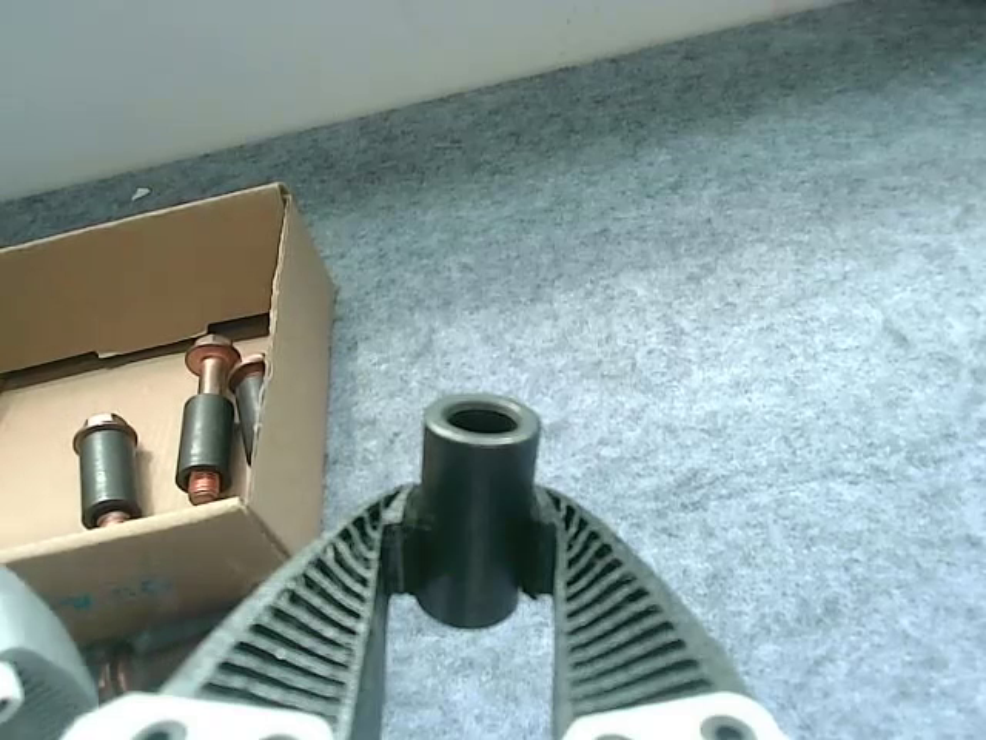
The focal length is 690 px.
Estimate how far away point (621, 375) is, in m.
0.25
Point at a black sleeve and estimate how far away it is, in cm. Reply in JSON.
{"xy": [482, 463], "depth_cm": 10.3}
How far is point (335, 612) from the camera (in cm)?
9.2
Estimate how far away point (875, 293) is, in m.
0.26
